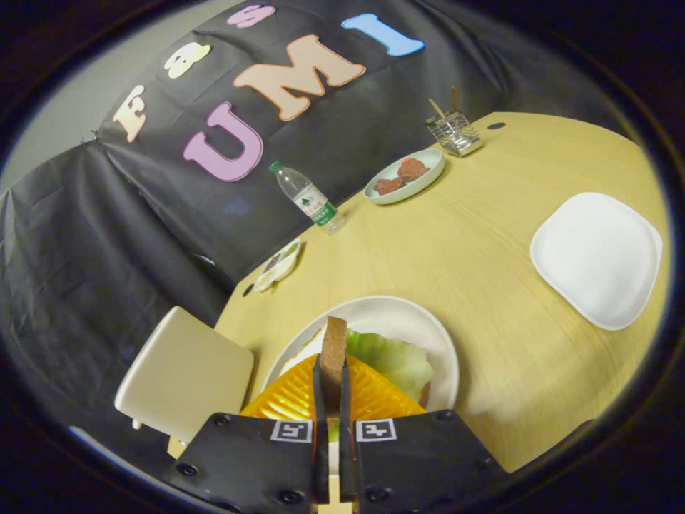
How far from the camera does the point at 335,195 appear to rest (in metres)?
0.87

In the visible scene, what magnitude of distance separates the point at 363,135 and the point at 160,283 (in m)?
1.05

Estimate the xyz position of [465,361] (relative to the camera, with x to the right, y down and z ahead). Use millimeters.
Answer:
(106, 100, 160)

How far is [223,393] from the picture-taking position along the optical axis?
24.5cm

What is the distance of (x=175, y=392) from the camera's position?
18.5 cm

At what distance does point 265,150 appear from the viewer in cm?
77.0

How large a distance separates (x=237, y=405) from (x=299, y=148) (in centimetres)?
87.6

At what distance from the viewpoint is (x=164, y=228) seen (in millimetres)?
867

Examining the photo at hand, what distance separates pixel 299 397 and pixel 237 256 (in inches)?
40.43

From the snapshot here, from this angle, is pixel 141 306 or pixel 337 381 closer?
pixel 337 381

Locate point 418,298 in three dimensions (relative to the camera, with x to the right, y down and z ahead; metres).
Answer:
(0.088, 0.054, 0.257)

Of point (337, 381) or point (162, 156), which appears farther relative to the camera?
point (162, 156)

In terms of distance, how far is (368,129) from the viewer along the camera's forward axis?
0.71 meters

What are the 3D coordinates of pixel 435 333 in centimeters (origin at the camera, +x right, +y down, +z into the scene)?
(8.0, 7.4, 17.9)

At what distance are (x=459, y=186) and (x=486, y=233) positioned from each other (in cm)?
16.6

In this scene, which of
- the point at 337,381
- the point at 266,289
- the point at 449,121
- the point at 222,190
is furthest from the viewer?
the point at 222,190

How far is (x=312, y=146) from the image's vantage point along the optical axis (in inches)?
30.01

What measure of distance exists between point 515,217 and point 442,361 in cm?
22.9

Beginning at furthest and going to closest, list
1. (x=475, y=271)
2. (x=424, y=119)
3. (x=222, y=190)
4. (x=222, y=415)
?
1. (x=222, y=190)
2. (x=424, y=119)
3. (x=475, y=271)
4. (x=222, y=415)

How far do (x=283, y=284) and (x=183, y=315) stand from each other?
279 millimetres

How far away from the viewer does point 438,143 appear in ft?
2.14

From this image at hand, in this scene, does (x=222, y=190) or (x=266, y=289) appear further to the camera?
(x=222, y=190)

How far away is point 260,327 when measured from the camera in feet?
1.45
